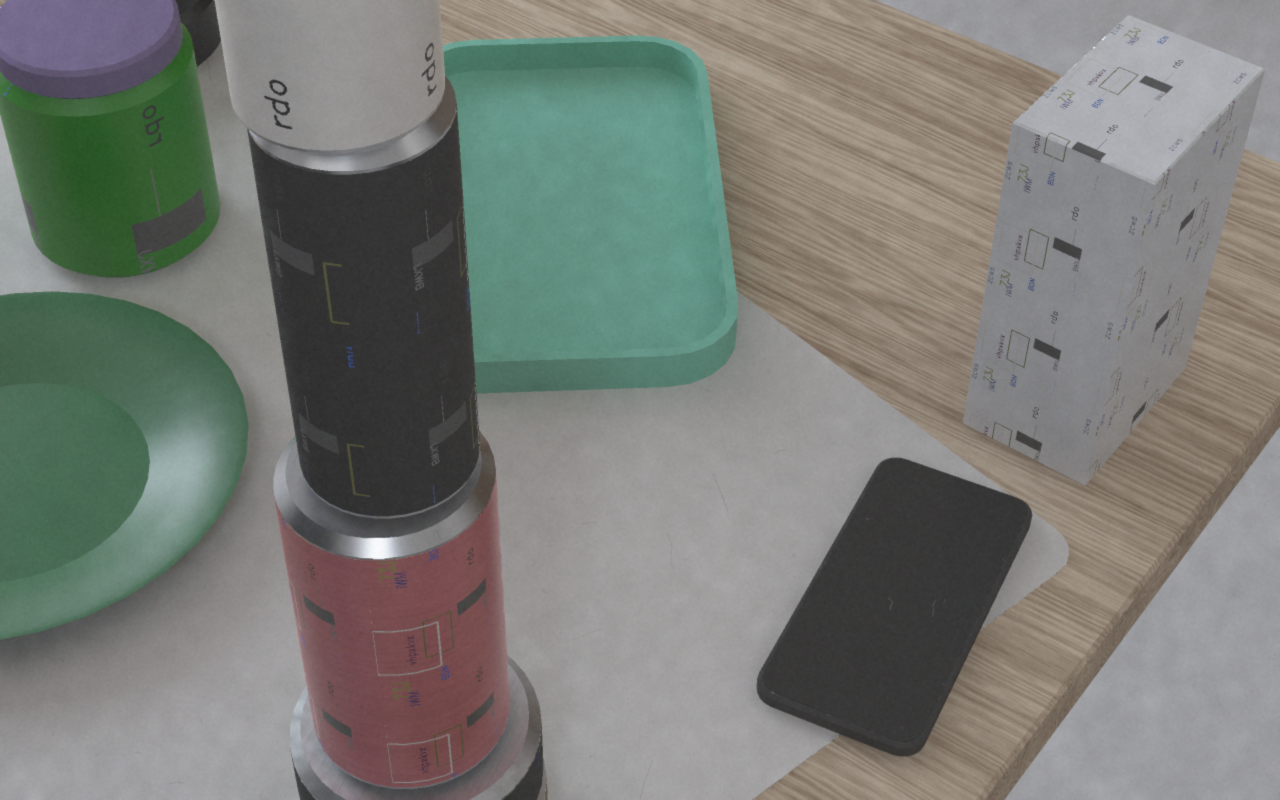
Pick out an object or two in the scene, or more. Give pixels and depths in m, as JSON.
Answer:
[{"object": "box", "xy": [1106, 243], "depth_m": 0.789}, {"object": "jar", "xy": [107, 132], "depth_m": 0.898}]

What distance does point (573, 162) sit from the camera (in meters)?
1.021

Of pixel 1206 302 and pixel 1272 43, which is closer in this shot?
pixel 1206 302

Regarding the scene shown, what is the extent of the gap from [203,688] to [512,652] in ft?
0.391

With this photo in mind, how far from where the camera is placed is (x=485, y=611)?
0.635 meters

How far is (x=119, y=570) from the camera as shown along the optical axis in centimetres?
81.6

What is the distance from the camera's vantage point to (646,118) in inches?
41.22

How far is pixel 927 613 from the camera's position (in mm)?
811

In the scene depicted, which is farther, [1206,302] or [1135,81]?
[1206,302]

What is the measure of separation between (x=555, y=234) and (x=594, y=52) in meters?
0.136

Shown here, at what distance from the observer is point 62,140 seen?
0.899m

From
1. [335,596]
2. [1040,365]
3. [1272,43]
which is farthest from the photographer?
[1272,43]

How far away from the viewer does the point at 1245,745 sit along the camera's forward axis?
1706mm

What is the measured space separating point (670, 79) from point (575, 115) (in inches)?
2.28

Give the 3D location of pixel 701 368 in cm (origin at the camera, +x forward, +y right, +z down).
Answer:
(91.1, 2.7, -1.4)

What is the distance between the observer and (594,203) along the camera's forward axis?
99.8 centimetres

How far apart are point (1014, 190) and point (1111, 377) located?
88 mm

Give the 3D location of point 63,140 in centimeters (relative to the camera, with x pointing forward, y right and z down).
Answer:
(89.9, -25.1, -11.3)
